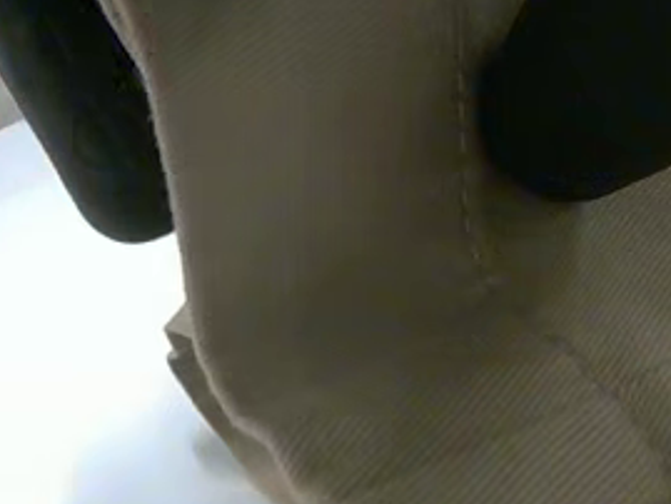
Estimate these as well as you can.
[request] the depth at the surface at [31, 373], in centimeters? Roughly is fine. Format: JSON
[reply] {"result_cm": 37}
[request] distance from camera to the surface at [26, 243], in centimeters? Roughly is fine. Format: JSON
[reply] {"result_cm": 48}
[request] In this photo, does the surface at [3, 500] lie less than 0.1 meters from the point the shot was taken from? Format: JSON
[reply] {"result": false}
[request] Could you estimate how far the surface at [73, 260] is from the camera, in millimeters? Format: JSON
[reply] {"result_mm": 438}
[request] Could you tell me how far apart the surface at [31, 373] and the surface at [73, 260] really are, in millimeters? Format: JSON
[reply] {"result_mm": 80}
